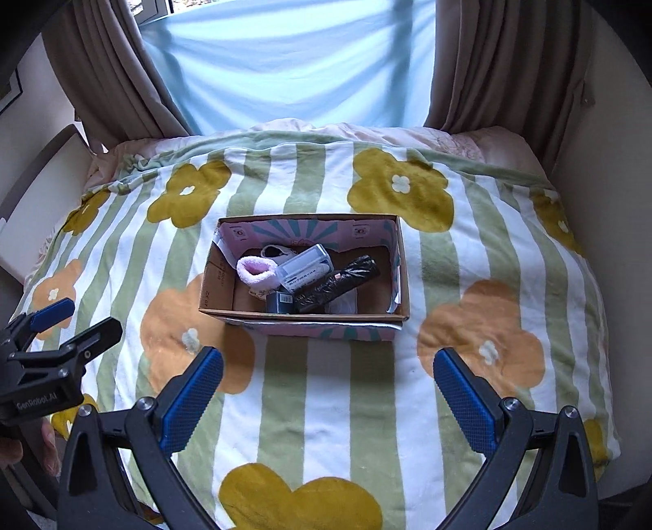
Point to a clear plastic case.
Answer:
[306, 265]

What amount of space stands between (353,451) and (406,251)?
35.8cm

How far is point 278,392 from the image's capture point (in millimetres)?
372

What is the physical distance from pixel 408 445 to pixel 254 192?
0.602m

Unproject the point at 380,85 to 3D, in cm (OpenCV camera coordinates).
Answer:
(20.8, -74.4, 73.3)

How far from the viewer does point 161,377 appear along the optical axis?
14.53 inches

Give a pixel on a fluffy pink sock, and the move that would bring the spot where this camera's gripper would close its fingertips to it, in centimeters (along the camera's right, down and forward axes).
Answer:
[257,272], offset (-11.7, -4.8, 28.3)

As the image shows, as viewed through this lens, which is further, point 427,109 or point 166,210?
point 427,109

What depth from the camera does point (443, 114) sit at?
2.085 feet

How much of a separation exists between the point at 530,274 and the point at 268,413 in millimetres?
547

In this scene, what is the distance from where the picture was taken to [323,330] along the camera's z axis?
15.35 inches

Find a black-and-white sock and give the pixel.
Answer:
(274, 253)

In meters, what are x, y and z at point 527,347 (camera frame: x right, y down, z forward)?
(0.388, 0.134, 0.354)

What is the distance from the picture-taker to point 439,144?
23.57 inches

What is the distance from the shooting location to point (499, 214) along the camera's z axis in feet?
1.455

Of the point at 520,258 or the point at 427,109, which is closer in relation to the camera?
the point at 520,258

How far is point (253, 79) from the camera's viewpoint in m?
0.721

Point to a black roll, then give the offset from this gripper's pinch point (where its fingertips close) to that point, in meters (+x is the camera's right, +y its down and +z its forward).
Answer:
[338, 281], offset (0.018, -0.031, 0.272)

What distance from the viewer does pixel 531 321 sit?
14.44 inches

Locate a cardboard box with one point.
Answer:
(303,314)

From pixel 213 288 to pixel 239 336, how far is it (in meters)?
0.099

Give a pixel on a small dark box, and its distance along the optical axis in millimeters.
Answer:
[281,303], 403 millimeters

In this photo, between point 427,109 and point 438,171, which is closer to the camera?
point 438,171
